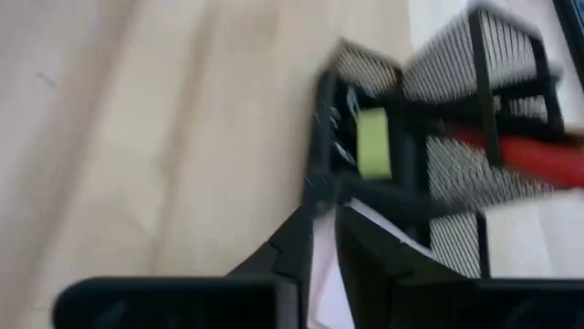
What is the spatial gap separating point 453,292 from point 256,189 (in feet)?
0.515

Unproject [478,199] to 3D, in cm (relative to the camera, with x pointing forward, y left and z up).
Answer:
(17.7, -11.2, -2.1)

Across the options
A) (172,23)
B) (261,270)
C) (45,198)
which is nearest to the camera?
(261,270)

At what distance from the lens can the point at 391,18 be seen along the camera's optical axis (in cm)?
30.2

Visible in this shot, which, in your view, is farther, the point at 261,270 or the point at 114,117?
the point at 114,117

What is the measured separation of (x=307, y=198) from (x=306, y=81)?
0.095 m

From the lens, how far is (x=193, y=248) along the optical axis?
6.43 inches

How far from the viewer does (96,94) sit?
17.0cm

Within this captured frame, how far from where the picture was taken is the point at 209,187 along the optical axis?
6.98 inches

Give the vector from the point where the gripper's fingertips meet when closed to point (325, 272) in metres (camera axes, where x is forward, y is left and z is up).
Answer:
(0.070, -0.009, -0.047)

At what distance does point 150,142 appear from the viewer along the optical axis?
17.3 centimetres

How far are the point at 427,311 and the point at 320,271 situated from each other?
141mm

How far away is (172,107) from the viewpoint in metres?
0.184

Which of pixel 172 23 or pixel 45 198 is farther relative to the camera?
pixel 172 23

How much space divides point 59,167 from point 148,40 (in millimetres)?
96

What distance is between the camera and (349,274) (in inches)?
3.30

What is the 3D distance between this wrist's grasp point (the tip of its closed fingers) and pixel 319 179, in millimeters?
85

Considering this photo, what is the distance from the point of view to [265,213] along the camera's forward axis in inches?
7.31

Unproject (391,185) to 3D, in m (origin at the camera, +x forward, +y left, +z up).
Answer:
(0.200, -0.066, -0.013)

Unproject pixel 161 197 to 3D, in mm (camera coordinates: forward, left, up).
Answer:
(165, 74, -18)

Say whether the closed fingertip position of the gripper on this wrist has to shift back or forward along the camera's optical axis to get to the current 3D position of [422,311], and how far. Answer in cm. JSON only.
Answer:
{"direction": "back", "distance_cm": 6.4}

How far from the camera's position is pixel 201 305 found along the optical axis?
0.111ft

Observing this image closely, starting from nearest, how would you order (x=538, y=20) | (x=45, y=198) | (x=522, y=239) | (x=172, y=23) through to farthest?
(x=45, y=198) < (x=172, y=23) < (x=522, y=239) < (x=538, y=20)

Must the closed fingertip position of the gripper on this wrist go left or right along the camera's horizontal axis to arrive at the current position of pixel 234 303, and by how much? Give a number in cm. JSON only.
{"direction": "left", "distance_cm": 1.7}

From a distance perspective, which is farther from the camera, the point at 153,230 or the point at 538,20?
the point at 538,20

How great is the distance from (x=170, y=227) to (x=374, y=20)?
26.4 centimetres

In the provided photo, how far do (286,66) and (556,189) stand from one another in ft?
0.595
